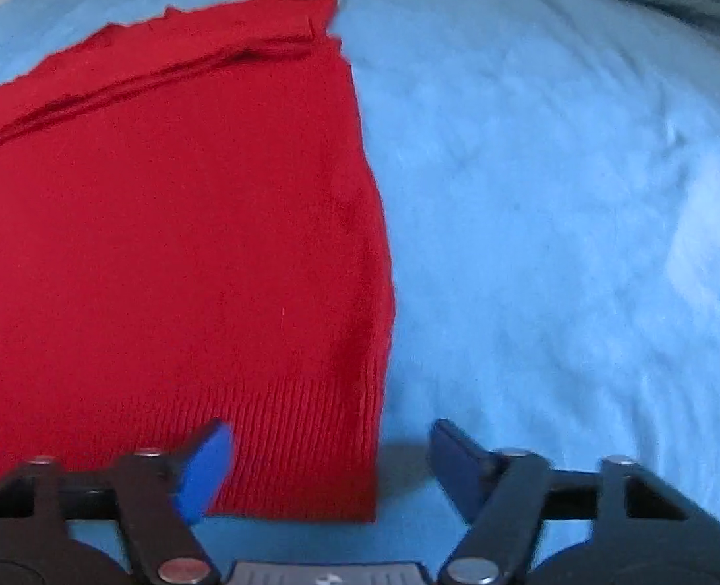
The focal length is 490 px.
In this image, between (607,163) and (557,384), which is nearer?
(557,384)

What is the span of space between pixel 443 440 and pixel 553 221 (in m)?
0.146

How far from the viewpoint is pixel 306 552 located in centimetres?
14.2

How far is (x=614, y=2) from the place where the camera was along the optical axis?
43.8 cm

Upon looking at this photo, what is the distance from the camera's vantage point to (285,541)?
0.144m

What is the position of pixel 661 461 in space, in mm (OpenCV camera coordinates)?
(112, 59, 148)

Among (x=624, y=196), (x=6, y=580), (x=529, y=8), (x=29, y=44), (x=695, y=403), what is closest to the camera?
(x=6, y=580)

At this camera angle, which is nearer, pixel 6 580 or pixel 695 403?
pixel 6 580

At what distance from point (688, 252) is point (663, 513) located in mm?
189

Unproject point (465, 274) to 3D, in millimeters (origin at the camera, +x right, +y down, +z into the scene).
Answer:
(45, -8, 208)

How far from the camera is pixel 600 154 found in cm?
25.6

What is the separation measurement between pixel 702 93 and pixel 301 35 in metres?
0.330

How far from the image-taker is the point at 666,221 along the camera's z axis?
0.223 m

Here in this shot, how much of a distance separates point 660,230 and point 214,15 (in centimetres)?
46.2

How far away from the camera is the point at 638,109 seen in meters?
0.288

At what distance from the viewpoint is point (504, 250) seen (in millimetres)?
215

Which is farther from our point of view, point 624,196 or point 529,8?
point 529,8

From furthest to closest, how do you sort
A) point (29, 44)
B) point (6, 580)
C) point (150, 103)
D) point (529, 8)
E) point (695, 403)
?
point (29, 44) > point (529, 8) > point (150, 103) > point (695, 403) > point (6, 580)

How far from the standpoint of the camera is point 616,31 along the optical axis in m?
0.372

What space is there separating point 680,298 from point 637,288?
0.077ft

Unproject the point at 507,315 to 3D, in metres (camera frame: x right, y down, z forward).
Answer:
(0.060, 0.009, 0.194)

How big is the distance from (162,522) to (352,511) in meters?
0.093

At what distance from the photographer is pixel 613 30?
1.224 ft
